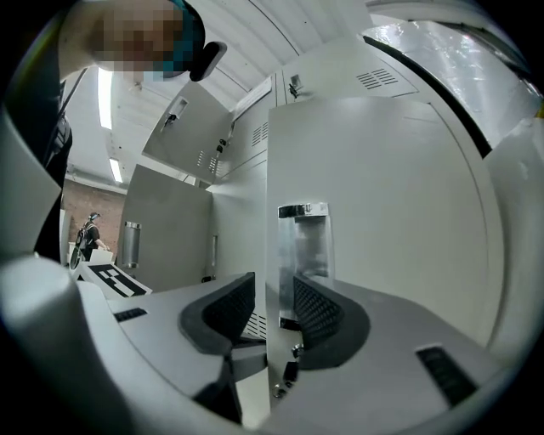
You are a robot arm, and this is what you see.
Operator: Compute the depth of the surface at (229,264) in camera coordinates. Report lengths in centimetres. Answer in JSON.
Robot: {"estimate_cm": 28.8}
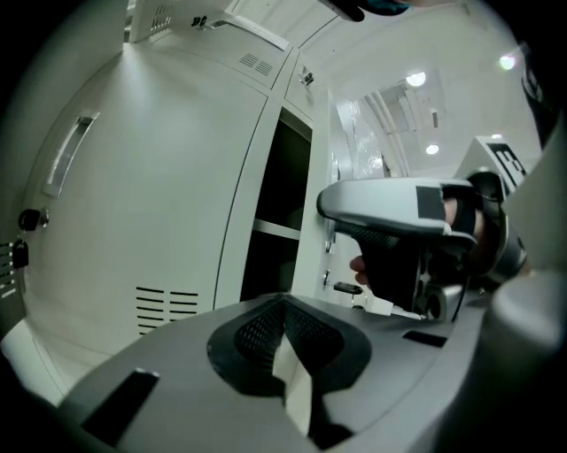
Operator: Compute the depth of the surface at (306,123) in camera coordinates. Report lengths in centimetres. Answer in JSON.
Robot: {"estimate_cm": 23.5}
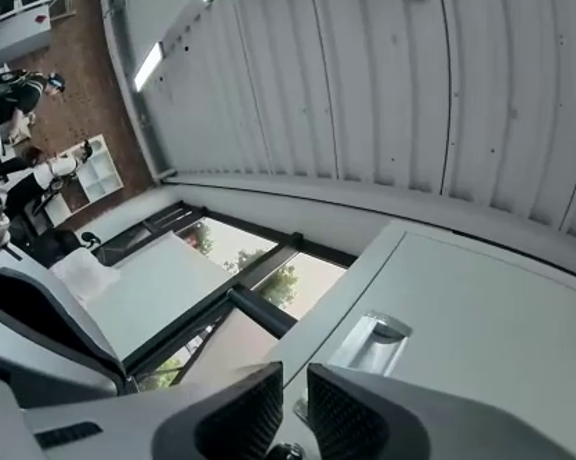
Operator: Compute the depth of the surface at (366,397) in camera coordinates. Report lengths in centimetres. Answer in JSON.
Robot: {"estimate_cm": 6.6}
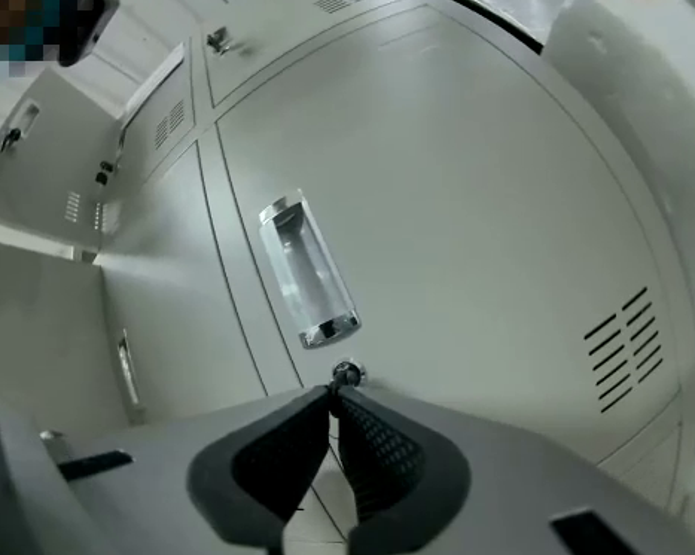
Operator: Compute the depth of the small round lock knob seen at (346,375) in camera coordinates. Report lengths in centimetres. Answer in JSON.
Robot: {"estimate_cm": 13.2}
